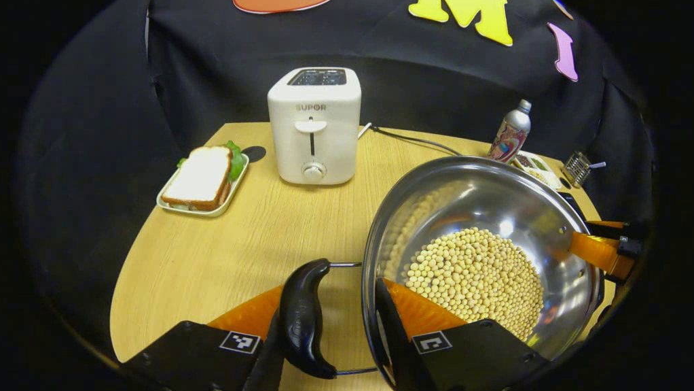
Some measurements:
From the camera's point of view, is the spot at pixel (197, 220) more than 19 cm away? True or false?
True
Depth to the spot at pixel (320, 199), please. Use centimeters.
31
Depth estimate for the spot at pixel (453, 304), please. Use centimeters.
15
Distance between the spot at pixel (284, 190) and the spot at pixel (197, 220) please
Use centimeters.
14
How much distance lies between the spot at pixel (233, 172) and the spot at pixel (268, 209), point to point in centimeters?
9
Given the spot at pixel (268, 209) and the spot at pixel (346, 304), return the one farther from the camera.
spot at pixel (268, 209)
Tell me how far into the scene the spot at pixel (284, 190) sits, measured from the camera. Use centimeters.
31
